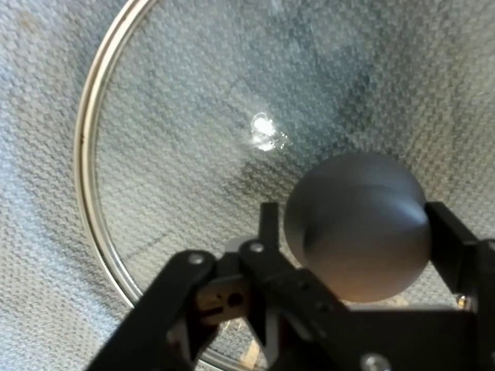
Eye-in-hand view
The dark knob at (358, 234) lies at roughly 0.141 meters from the camera.
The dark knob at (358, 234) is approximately 0.056 meters in width.
